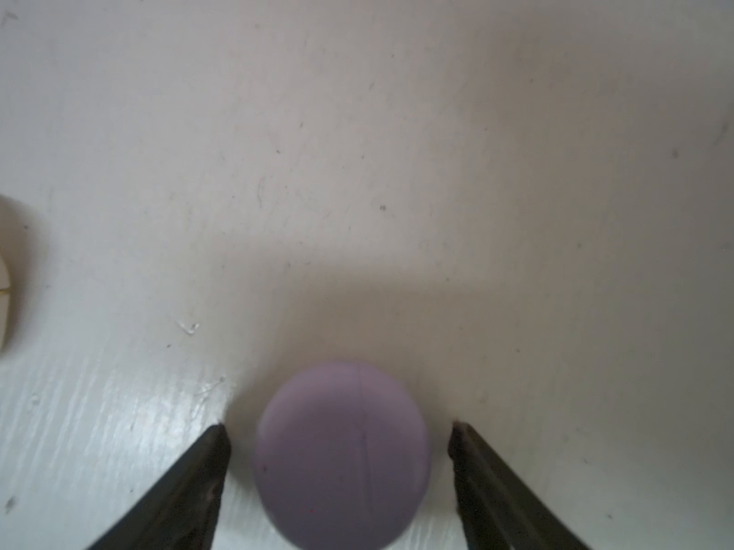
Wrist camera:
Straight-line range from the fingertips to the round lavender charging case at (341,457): 1.5 centimetres.
